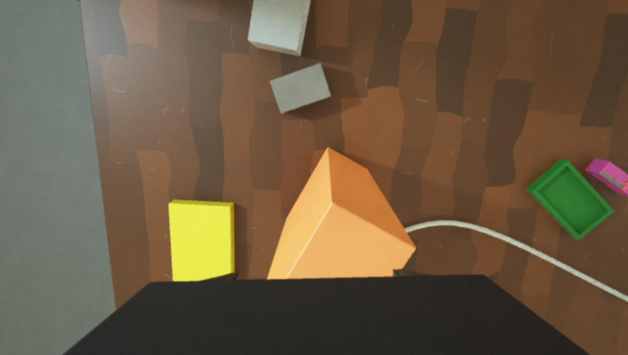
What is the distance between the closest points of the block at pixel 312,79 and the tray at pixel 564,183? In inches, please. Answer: roughly 11.2 inches
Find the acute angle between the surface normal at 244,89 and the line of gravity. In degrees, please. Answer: roughly 0°
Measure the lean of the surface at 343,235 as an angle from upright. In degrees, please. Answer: roughly 90°
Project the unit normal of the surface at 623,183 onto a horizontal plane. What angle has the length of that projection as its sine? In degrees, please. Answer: roughly 1°
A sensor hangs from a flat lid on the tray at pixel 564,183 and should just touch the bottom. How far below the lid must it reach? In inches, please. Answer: roughly 0.3 inches
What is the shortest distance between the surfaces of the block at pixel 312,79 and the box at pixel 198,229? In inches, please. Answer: roughly 5.5 inches
